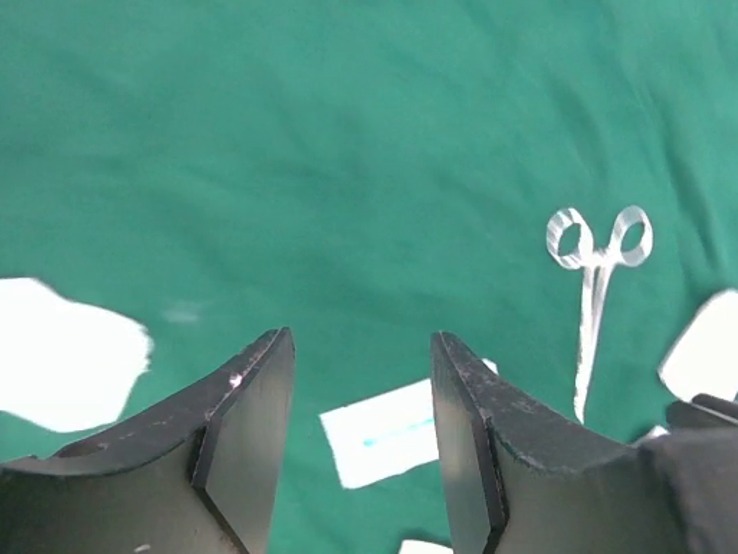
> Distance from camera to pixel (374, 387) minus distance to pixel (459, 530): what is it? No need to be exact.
19 cm
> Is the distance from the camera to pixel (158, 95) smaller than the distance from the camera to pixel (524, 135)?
yes
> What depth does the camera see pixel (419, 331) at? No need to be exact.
29 cm
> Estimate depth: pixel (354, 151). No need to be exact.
26 cm
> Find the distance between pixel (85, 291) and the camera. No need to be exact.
25 cm
